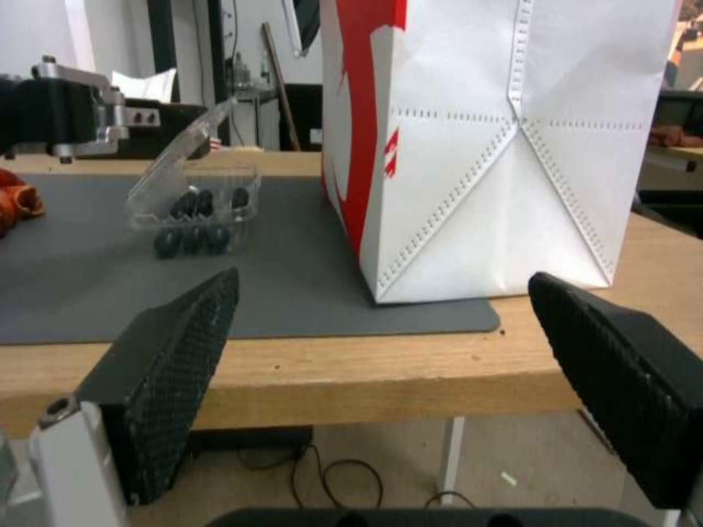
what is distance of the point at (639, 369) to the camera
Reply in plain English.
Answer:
3.0 inches from the camera.
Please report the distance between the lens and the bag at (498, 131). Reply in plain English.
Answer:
Its depth is about 9.3 inches.
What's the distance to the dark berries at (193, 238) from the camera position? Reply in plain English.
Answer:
About 12.3 inches.
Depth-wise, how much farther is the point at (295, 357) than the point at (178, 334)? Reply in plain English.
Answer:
The gap is 4.8 inches.
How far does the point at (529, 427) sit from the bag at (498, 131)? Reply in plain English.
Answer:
Close to 50.7 inches.
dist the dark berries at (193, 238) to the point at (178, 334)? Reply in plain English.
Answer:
Just about 9.8 inches.
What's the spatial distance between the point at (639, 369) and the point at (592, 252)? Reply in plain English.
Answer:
Estimated: 9.2 inches.
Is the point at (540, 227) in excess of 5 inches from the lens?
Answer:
yes
